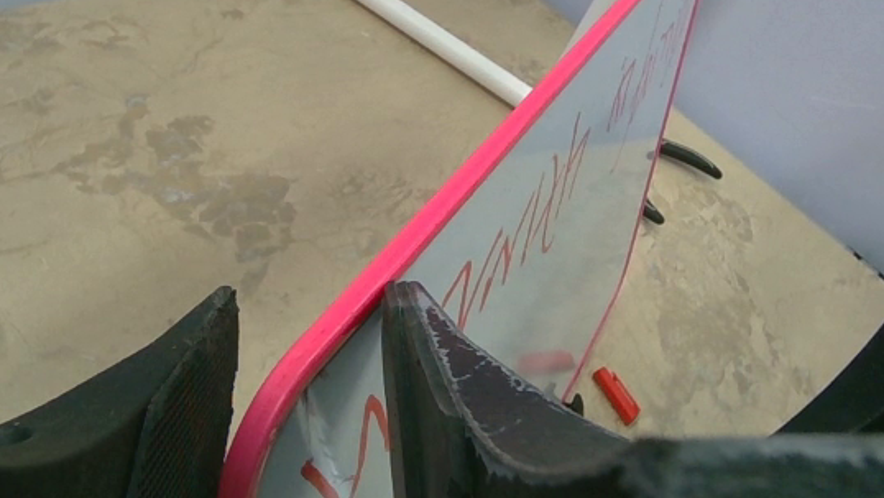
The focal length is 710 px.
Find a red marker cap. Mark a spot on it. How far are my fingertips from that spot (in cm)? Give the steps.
Where the fingertips would meet: pixel (321, 295), depth ≈ 14.8 cm
Red marker cap: pixel (616, 398), depth ≈ 50.5 cm
Ahead = object depth − fingertip depth = 50.5 − 14.8 = 35.7 cm
Right of the fingertips ≈ 19.3 cm
Down from the fingertips ≈ 13.3 cm
Total distance = √(ahead² + right² + down²) = √(35.7² + 19.3² + 13.3²) = 42.7 cm
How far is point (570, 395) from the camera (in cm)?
48.7
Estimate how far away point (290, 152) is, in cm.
58.0
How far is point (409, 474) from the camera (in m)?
0.110
